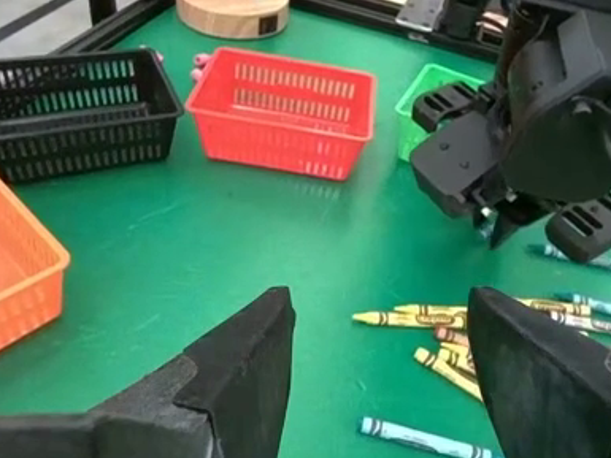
Prompt: Judging from the image, how far is the spot at x=205, y=205 from the spot at x=484, y=276?
[a] 4.5in
[b] 3.1in
[c] 6.4in
[d] 9.1in
Response: d

Prompt: Say the depth of the spot at x=362, y=213.
[a] 17.1in
[b] 32.4in
Response: a

Prompt: How far is the spot at x=473, y=67 from where the picture was taken?
[a] 25.3in
[b] 14.3in
Response: a

Prompt: Would you say the spot at x=484, y=276 lies more than 10in from where the camera is?
[a] No
[b] Yes
Response: b

Prompt: depth of the spot at x=205, y=205
[a] 32.4in
[b] 16.5in
Response: b

Prompt: Range to the spot at x=224, y=81?
[a] 11.2in
[b] 19.1in
Response: b

Prompt: Quick sanity check: the spot at x=259, y=387 more than 4.2in out from the camera?
[a] Yes
[b] No
Response: b

